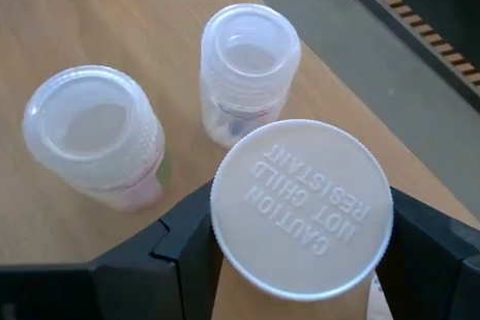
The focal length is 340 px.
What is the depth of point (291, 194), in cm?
8.6
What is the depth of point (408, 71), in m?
1.470
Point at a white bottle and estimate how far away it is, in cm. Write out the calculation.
Position in the image: (249, 41)
Edge pixels: (201, 74), (292, 78)
Size in the image = sqrt((292 - 201)**2 + (78 - 74)**2) = 91 px
True size ~ 2.9 cm
Depth = focal length * true size / size in the image = 340 * 2.9 / 91 = 10.8 cm
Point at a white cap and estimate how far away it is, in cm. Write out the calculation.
Position in the image: (300, 197)
Edge pixels: (211, 210), (392, 210)
Size in the image = 392 - 211 = 181 px
True size ~ 4.4 cm
Depth = focal length * true size / size in the image = 340 * 4.4 / 181 = 8.3 cm
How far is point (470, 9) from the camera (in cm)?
166.8
